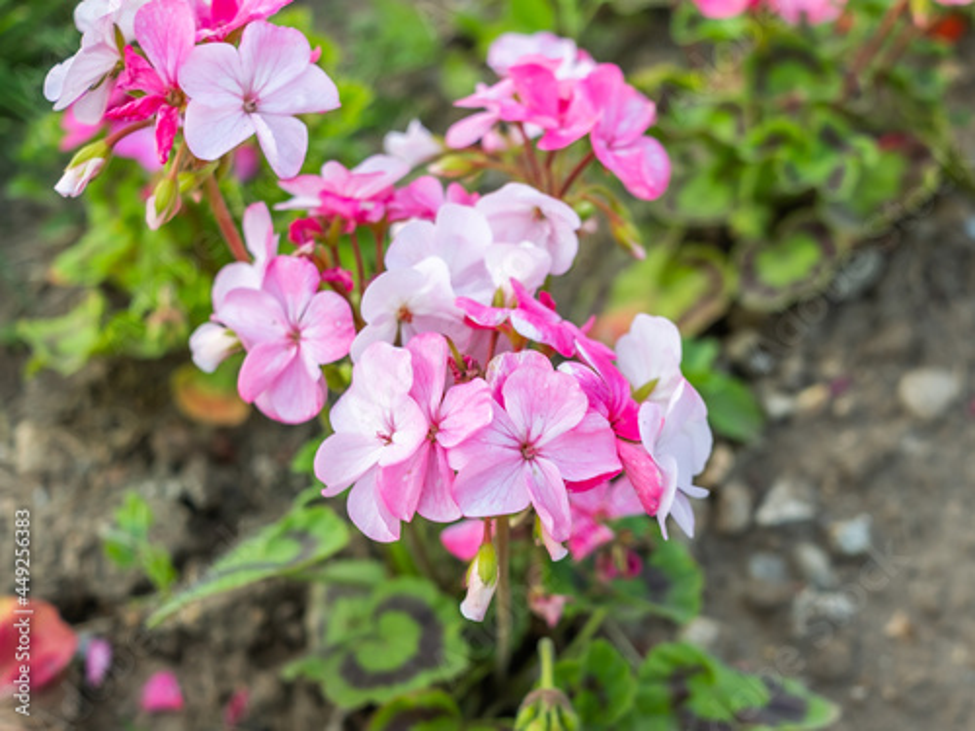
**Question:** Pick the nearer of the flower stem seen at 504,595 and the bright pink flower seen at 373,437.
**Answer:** the bright pink flower

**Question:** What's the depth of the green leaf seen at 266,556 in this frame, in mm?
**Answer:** 372 mm

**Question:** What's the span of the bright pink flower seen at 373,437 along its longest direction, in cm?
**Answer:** 4 cm

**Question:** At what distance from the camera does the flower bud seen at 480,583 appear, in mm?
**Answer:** 298 mm

